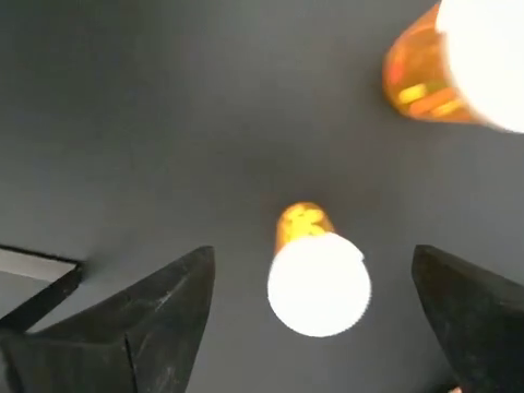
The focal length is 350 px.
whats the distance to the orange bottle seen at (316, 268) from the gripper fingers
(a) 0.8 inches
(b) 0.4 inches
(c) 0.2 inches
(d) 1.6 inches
(a) 0.8 inches
